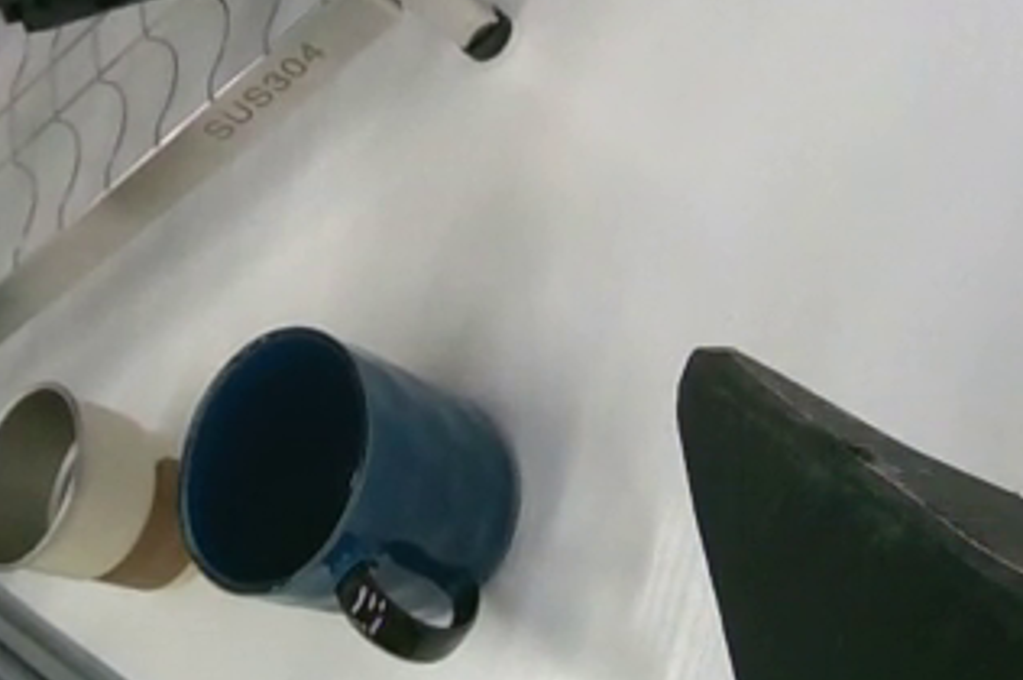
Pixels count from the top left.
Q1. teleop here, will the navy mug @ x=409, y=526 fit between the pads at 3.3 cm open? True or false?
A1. false

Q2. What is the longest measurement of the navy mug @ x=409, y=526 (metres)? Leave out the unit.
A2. 0.116

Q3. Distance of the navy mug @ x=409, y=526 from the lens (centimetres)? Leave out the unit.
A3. 40.1

